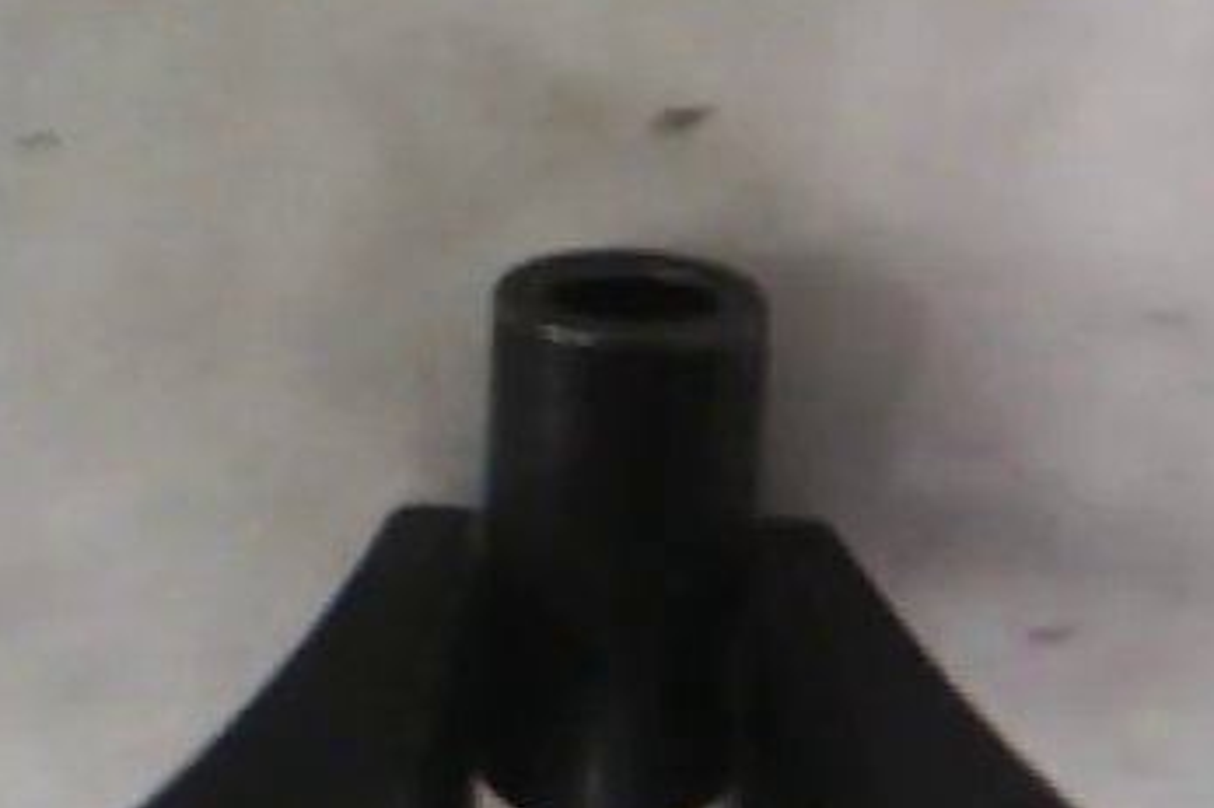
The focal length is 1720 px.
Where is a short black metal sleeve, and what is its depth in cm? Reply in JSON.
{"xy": [634, 410], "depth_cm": 10.1}
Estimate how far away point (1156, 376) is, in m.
0.129
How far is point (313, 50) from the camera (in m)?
0.123
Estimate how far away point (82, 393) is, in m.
0.126
